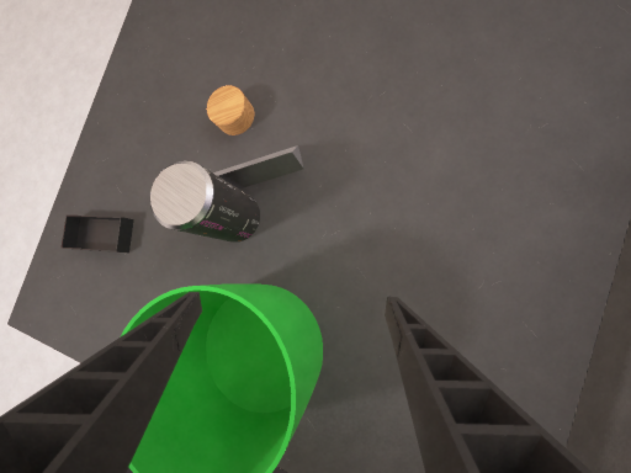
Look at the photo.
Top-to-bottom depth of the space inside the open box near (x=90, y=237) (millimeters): 20
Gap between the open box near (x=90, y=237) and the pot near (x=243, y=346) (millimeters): 154
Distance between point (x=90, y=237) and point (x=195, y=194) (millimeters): 275
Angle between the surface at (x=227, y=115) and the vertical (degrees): 89
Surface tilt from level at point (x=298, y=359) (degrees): 90
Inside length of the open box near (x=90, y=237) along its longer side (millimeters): 89
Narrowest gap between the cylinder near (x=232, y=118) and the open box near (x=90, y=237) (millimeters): 179
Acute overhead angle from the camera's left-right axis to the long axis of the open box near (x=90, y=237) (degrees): 4
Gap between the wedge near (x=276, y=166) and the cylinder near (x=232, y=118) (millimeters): 41
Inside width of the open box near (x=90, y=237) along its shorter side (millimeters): 44
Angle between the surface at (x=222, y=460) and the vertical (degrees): 1
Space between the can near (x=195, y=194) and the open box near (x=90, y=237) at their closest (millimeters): 126
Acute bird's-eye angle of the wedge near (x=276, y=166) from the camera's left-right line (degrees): 14
